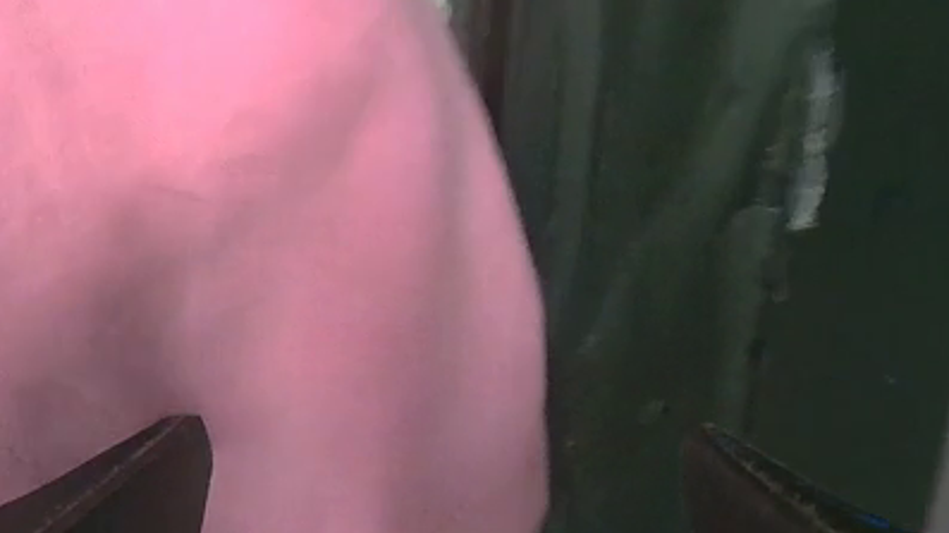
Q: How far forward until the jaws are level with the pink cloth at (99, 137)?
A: 2.2 cm.
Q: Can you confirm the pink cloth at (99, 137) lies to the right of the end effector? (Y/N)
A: N.
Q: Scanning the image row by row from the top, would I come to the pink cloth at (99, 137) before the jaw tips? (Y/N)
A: Y.
